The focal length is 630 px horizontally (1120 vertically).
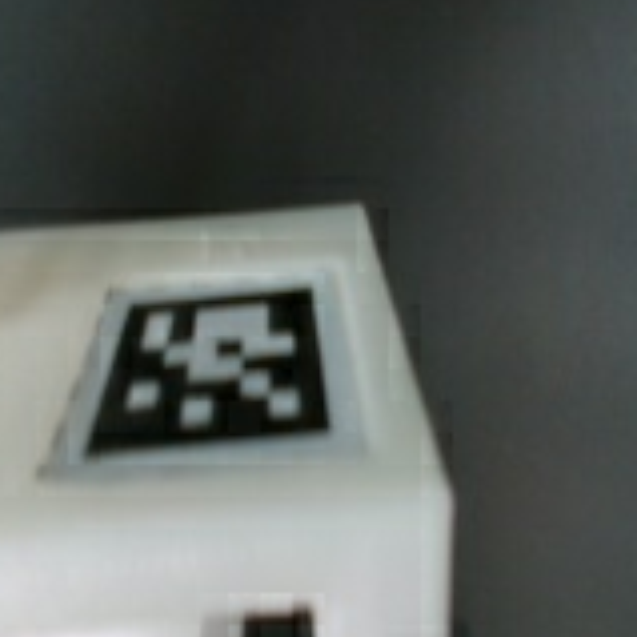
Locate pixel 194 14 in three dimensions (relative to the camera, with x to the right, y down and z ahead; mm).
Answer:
(-26, -35, 130)

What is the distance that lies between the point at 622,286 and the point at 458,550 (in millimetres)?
51

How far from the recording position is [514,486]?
15.3 cm

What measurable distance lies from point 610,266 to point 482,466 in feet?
0.124

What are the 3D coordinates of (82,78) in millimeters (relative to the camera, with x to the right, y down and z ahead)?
(-50, -28, 132)

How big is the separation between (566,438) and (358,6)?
0.075m

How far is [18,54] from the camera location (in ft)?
0.427

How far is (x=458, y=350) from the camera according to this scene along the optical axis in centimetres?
14.5

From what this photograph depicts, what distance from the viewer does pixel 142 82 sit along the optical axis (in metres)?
0.133

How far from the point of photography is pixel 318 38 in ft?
0.429

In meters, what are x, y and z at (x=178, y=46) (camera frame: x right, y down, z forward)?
(-0.029, -0.032, 0.131)

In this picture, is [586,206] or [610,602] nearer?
[586,206]

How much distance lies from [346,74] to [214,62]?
1.09 inches

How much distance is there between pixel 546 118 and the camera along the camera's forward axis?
0.135 metres

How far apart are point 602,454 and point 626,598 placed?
0.086ft

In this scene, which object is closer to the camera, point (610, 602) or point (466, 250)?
point (466, 250)

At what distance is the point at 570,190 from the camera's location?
0.452 ft

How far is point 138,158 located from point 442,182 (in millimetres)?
66

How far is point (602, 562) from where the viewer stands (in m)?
0.159

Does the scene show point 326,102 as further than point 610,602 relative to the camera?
No

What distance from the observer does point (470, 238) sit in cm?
14.0
